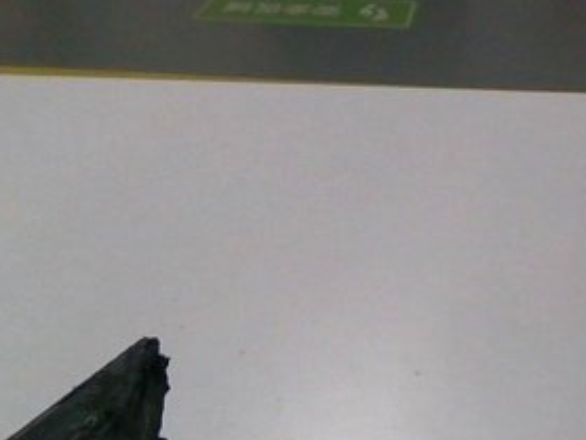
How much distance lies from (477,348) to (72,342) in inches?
8.16

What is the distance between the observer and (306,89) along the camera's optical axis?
68.9 cm

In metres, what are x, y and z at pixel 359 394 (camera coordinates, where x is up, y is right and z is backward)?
(-0.082, 0.032, -0.400)

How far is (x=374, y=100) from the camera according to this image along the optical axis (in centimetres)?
66.5

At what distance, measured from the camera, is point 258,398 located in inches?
15.94

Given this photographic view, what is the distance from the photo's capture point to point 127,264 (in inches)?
20.12

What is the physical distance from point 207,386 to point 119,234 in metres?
0.15

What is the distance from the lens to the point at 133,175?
0.60 metres

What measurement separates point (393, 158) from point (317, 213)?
0.08 metres

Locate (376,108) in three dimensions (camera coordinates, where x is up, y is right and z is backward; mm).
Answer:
(87, 66, -651)

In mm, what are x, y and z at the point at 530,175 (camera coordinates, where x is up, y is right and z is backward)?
(30, 160, -550)

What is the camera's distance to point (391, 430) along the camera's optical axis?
0.38m

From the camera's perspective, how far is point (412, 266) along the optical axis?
0.48 meters

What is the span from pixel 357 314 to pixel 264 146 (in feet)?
0.67

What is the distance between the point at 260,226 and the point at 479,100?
0.23 m

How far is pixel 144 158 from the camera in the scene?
61.5cm

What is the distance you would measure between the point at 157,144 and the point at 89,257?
0.14 metres

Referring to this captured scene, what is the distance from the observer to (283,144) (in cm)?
61.6

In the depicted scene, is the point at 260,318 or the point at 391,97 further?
the point at 391,97
